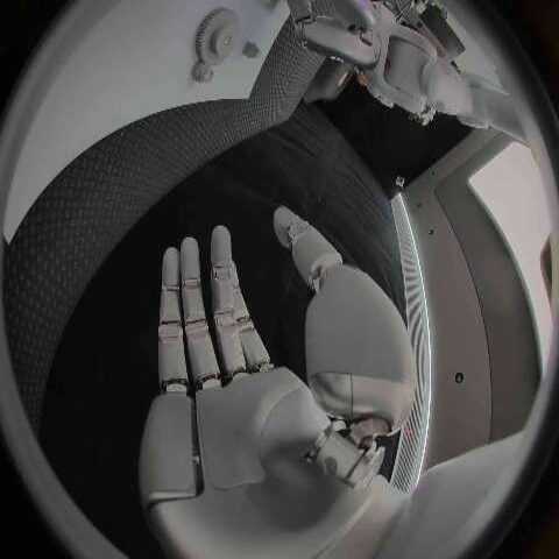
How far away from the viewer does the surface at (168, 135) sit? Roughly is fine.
6 inches or so.
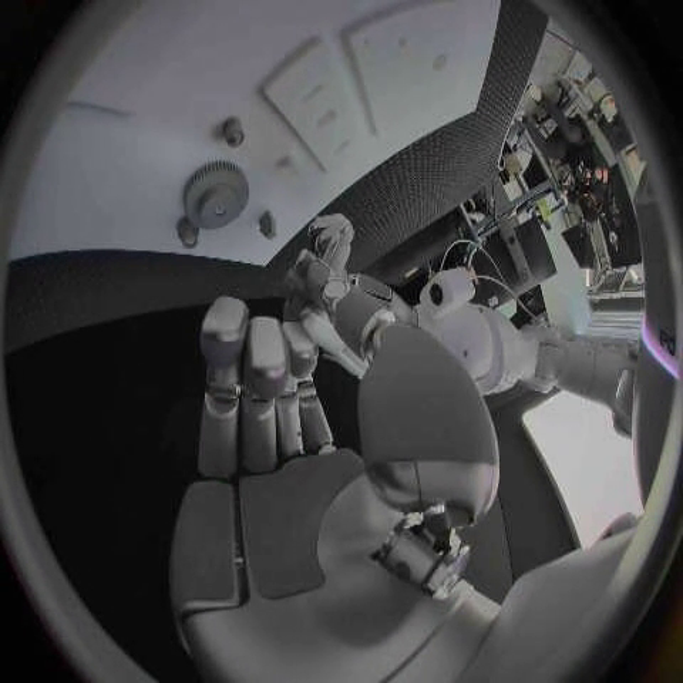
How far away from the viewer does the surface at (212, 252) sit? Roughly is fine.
8 inches or so.
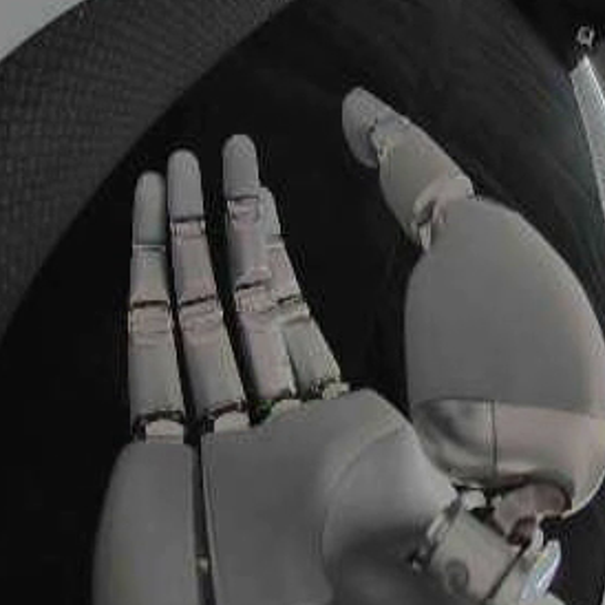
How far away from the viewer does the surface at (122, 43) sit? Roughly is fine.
6 inches or so.
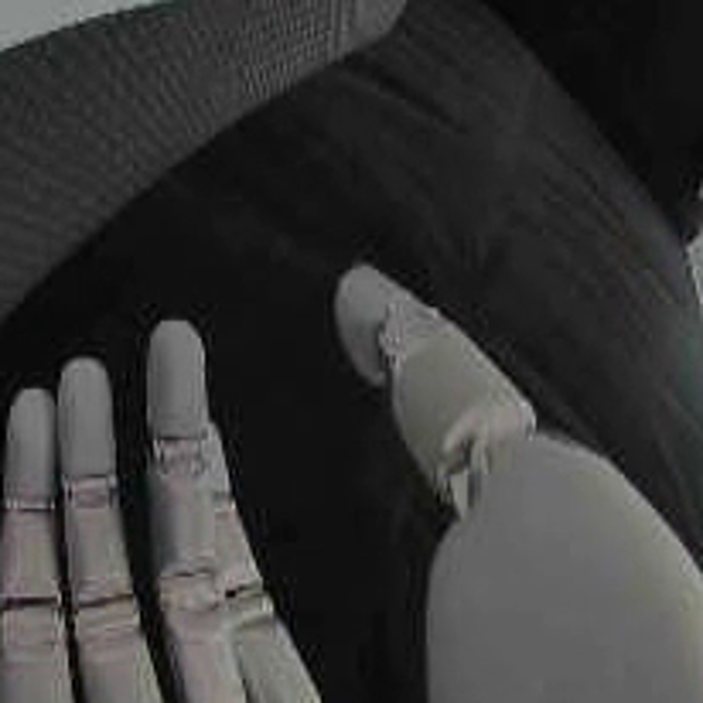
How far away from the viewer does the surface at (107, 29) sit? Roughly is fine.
7 inches or so.
